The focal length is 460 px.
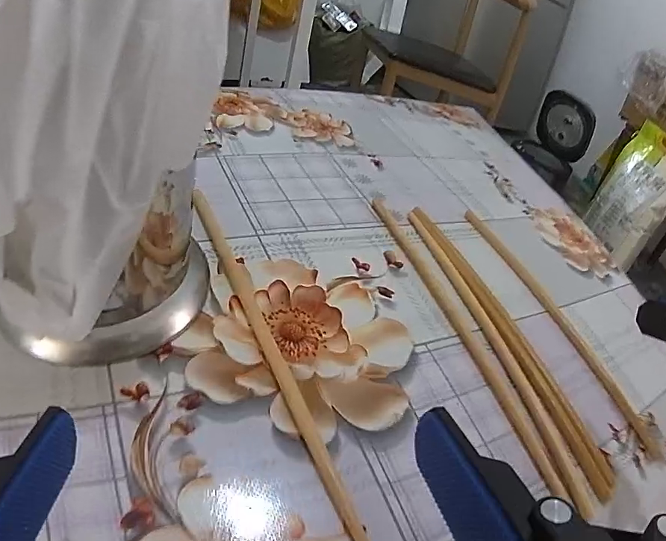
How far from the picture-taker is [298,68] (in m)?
0.950

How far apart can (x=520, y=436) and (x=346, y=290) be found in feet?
0.412

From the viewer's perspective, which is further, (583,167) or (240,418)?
(583,167)

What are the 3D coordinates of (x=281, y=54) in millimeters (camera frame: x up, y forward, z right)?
(852, 1660, -169)

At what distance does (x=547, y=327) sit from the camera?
0.941 feet

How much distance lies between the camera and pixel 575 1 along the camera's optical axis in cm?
175.4

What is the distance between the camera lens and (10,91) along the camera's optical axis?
94 mm

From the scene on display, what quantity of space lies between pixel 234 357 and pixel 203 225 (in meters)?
0.102

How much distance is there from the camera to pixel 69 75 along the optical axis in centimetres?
10.0

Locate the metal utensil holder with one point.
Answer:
(113, 310)

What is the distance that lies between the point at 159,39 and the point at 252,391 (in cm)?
14.6

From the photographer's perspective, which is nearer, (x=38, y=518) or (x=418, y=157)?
(x=38, y=518)

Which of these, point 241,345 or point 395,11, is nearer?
point 241,345

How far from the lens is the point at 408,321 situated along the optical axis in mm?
255

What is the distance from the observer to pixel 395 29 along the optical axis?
2.004m

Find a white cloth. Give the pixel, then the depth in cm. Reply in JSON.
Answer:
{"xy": [59, 113], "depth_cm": 10.4}

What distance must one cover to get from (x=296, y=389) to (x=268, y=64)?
170.1 cm

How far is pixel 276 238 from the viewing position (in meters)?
0.280

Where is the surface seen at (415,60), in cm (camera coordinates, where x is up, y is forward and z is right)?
(53.6, 108.7, 23.2)
